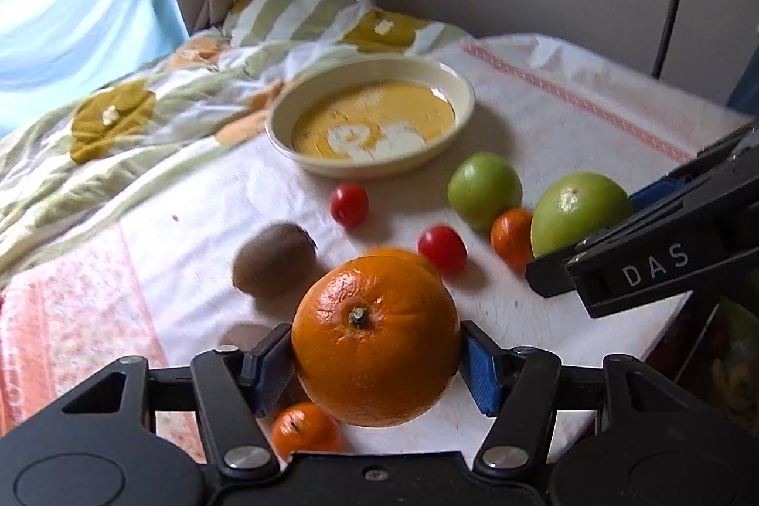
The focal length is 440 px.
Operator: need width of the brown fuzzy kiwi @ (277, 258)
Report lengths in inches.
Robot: 1.7
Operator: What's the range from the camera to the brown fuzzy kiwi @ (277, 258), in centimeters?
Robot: 28.9
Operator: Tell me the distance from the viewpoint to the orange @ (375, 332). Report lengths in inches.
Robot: 4.8
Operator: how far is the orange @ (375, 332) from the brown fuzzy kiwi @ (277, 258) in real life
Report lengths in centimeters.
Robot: 17.9
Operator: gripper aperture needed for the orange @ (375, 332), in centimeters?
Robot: 5.2
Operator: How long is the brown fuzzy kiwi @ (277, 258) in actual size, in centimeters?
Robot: 6.2
